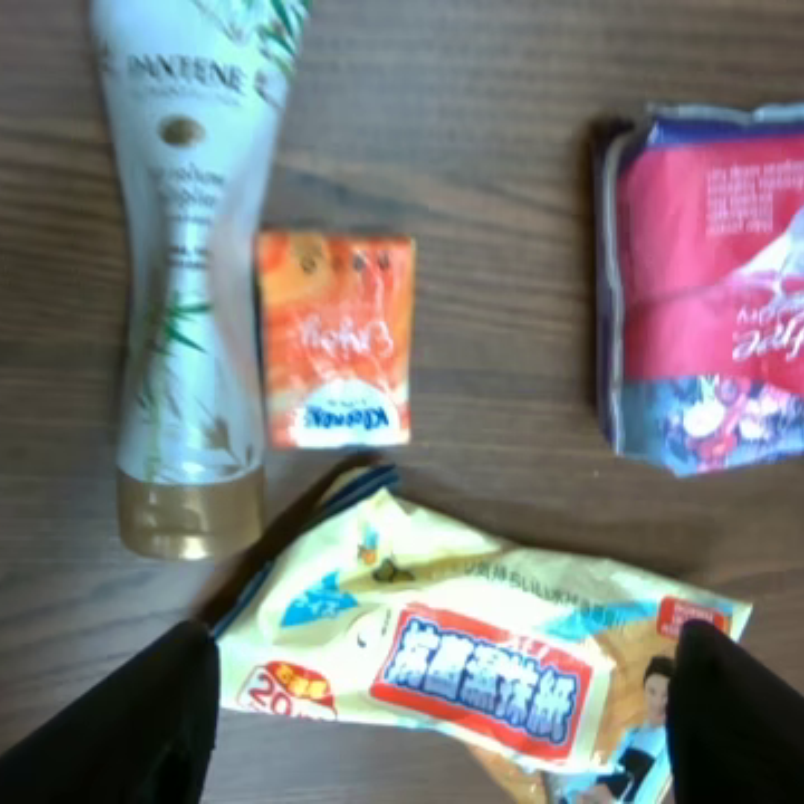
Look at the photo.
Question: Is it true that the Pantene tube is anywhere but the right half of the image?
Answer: Yes.

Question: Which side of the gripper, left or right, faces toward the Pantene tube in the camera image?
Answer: Left.

